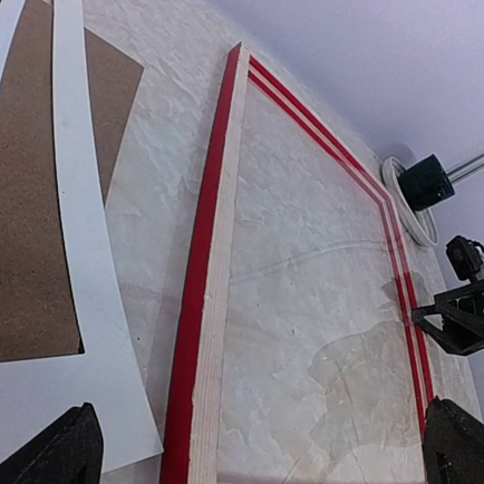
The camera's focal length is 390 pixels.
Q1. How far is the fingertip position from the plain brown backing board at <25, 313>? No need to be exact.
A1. About 10 centimeters straight-line.

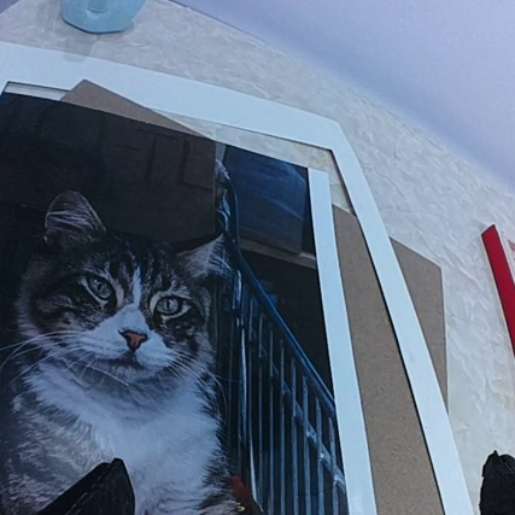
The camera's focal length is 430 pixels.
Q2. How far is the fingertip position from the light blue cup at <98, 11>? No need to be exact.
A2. About 34 centimeters straight-line.

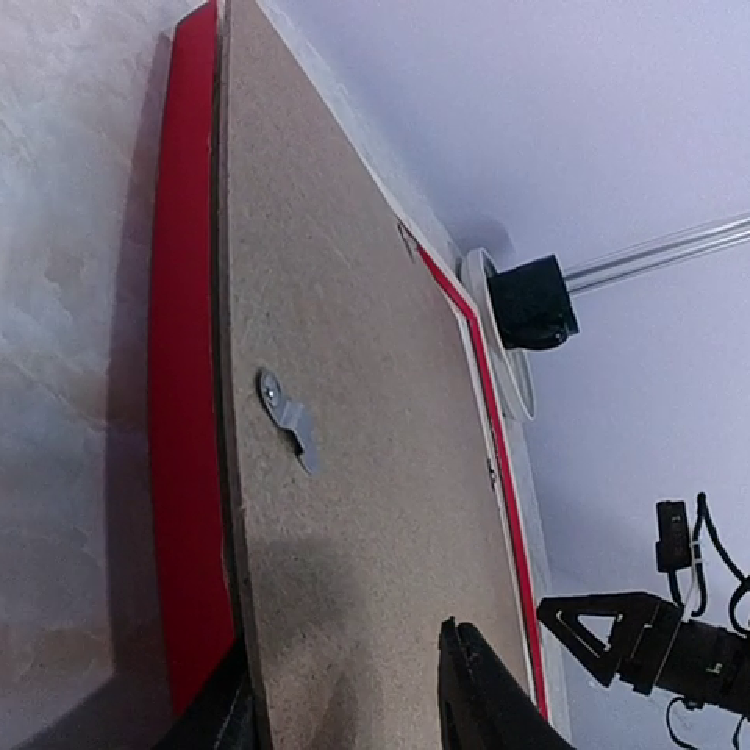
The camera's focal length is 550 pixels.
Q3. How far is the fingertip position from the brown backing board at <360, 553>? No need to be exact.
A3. About 3 centimeters straight-line.

